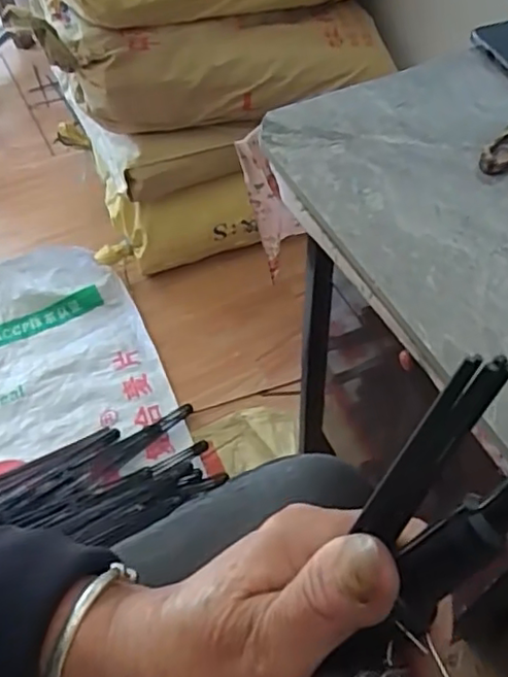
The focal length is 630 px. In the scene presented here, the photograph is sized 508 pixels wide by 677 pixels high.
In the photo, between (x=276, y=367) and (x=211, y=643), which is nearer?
(x=211, y=643)

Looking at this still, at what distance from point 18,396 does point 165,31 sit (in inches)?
29.18

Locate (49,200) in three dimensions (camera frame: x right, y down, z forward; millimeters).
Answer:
(-515, -354, 1626)

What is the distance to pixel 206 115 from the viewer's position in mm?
1213

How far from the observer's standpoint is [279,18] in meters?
1.206

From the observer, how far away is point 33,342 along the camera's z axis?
1353 mm

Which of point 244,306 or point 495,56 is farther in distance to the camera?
point 244,306

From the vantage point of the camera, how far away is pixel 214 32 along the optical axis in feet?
3.663

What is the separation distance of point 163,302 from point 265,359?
28.4 cm

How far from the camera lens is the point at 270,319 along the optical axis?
1.376 m

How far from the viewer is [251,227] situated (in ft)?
4.634

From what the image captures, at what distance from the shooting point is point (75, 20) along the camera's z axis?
1109 mm

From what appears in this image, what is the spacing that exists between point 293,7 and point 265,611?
4.041 feet

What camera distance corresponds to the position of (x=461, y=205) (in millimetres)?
431

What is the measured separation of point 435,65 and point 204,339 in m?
0.894

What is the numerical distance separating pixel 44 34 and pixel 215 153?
1.220 feet

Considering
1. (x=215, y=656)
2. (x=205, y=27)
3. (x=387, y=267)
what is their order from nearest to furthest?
(x=215, y=656), (x=387, y=267), (x=205, y=27)

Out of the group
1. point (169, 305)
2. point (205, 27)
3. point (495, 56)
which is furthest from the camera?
point (169, 305)

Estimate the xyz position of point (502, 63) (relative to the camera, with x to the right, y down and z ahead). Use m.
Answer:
(0.222, -0.246, 0.526)

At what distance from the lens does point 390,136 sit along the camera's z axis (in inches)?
18.63

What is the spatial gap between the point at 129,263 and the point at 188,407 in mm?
402

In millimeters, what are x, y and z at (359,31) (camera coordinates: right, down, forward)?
(223, -657, 1274)

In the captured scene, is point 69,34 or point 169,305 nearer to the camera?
point 69,34
